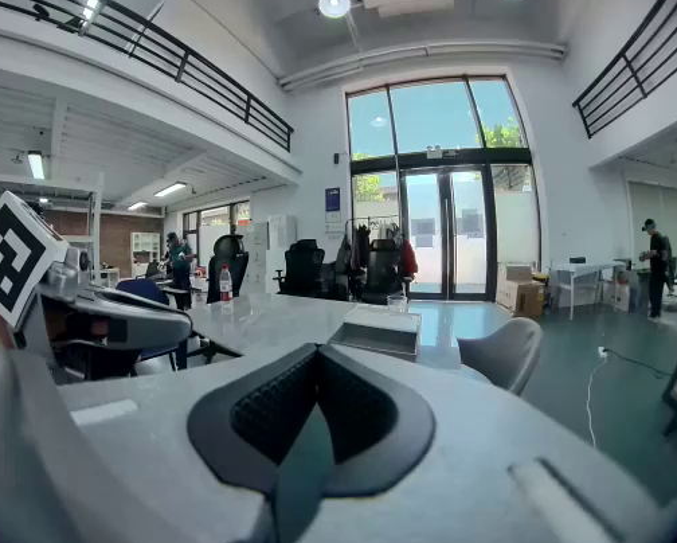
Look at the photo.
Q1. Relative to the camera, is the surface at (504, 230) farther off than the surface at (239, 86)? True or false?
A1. True.

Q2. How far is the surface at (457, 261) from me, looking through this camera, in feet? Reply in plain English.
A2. About 11.0 ft.

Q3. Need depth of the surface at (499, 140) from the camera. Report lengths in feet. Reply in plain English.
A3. It's about 9.0 ft away.

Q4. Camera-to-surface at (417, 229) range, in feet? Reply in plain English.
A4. Depth: 11.6 ft.

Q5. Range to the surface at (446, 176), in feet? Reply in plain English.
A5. Maybe 10.6 ft.

